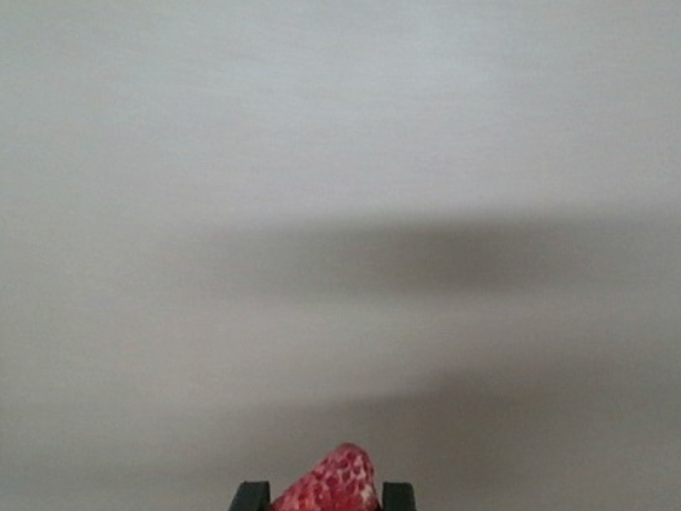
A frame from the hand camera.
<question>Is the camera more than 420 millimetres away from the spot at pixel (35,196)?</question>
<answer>No</answer>
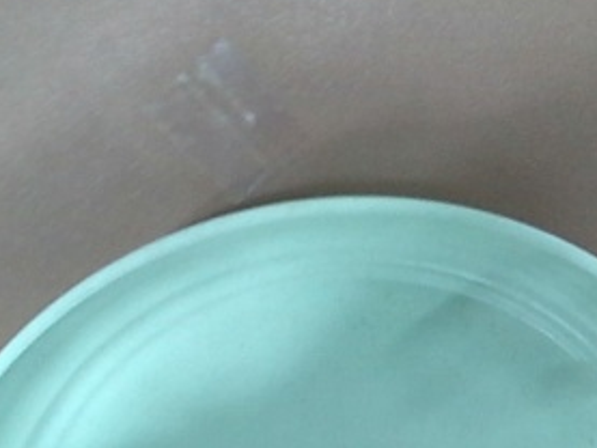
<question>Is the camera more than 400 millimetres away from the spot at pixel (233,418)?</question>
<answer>No</answer>
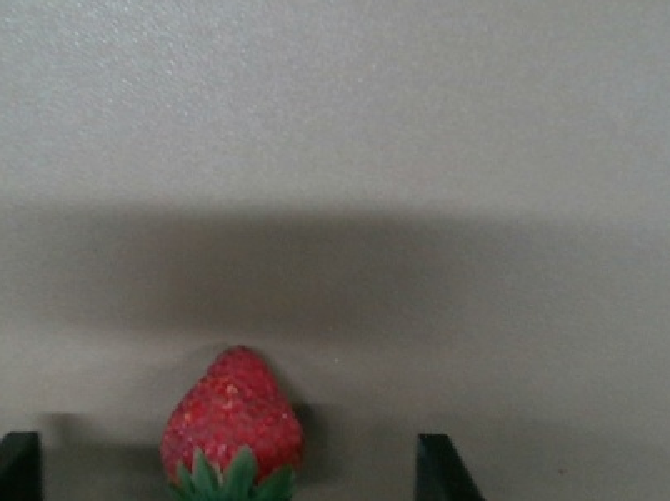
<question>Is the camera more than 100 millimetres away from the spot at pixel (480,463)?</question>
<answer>Yes</answer>
